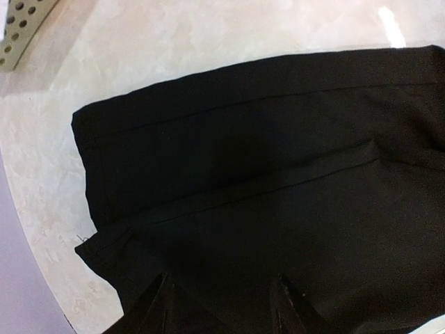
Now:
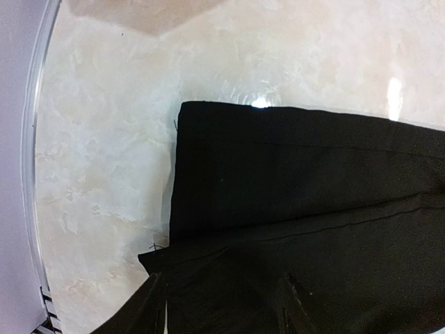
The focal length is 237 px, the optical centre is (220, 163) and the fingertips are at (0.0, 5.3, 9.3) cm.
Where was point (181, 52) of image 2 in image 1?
[64, 94]
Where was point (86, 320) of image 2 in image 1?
[96, 333]
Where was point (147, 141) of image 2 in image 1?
[67, 174]
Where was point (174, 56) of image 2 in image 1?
[61, 99]
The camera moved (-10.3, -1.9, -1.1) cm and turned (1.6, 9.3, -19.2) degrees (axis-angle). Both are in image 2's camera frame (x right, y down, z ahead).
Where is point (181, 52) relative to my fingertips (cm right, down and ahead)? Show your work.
Same point in image 1: (64, 94)
Lens distortion: too large to triangulate
Depth ≈ 15.8 cm
Right of the camera ≈ -2.9 cm
Down from the camera ≈ -8.1 cm
From the fingertips = (right, down, depth) - fingertips = (-2.9, -8.1, 15.8) - (0.0, 5.3, 9.3) = (-2.9, -13.4, 6.5) cm
Would closing now pinch that exact spot? no
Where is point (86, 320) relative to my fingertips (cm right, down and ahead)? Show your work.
Same point in image 1: (96, 333)
Lens distortion: too large to triangulate
Depth ≈ 18.6 cm
Right of the camera ≈ -14.3 cm
Down from the camera ≈ 16.7 cm
From the fingertips = (right, down, depth) - fingertips = (-14.3, 16.7, 18.6) - (0.0, 5.3, 9.3) = (-14.3, 11.4, 9.3) cm
Would closing now pinch that exact spot? no
